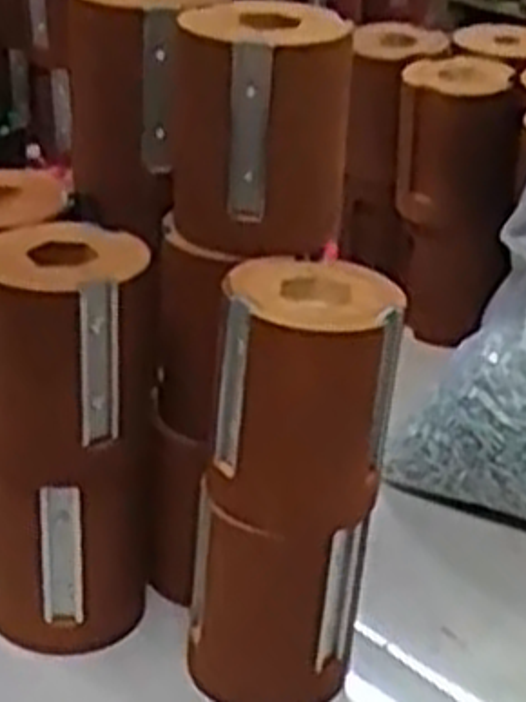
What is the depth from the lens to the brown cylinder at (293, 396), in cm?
61.5
